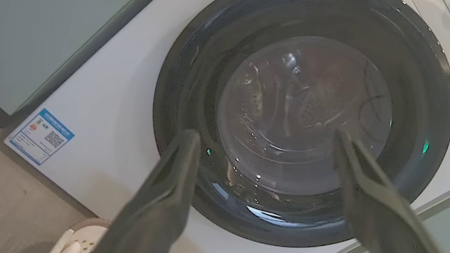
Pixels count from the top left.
What gripper opening do I need for the blue sticker?
Answer: Close to 67 mm.
Q: distance between the blue sticker at pixel <44, 134> and the white washing machine at pixel <310, 37>?
Answer: Roughly 494 mm.
At what distance from the camera does the white washing machine appear?
Answer: It's about 539 mm away.
